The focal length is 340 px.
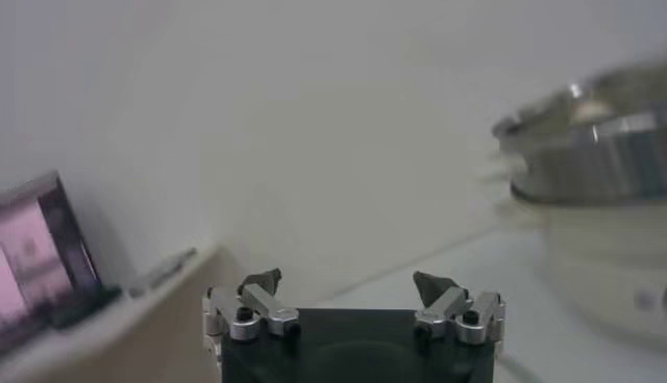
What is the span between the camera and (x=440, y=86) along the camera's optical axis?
0.620 metres

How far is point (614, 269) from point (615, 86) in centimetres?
25.9

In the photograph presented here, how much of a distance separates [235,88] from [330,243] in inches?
13.83

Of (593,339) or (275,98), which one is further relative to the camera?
(275,98)

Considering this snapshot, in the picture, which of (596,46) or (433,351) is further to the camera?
(596,46)

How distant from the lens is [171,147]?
679 millimetres

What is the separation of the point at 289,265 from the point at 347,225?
0.150m

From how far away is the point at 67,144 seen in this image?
2.276 ft

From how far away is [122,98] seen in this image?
667 millimetres

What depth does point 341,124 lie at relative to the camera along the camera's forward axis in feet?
2.119

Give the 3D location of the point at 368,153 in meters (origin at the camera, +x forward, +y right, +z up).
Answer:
(0.652, 0.063, 0.075)

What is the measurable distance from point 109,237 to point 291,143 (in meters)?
0.446

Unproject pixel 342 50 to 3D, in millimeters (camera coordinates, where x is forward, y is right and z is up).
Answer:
(621, 13, 259)

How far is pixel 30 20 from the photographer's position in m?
0.658

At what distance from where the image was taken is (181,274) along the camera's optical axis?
0.535m

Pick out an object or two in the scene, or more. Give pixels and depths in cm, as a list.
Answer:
- steamer [594,135]: 26.1 cm

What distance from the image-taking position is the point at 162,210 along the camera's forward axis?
0.706 meters
